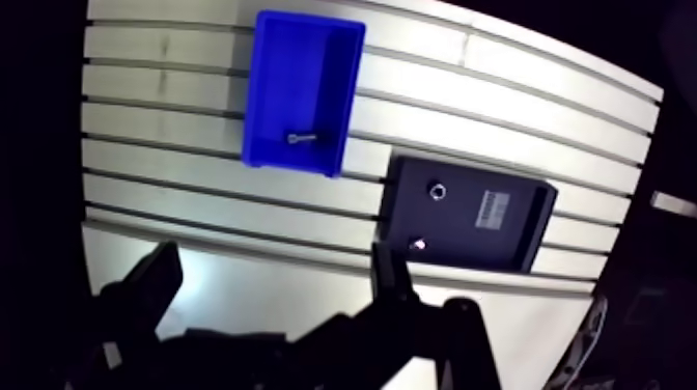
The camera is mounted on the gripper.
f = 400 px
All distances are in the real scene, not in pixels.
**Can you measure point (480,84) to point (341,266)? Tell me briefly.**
Around 290 mm, point to point.

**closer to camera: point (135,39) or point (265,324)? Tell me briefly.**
Point (135,39) is the nearer one.

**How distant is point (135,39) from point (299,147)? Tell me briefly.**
Somewhere around 246 mm.

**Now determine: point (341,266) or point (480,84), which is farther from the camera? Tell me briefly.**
Point (341,266) is the more distant one.

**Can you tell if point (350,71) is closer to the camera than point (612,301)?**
Yes.

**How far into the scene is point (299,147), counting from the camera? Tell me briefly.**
About 450 mm.

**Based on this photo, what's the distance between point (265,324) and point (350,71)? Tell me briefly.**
Straight line: 368 mm.

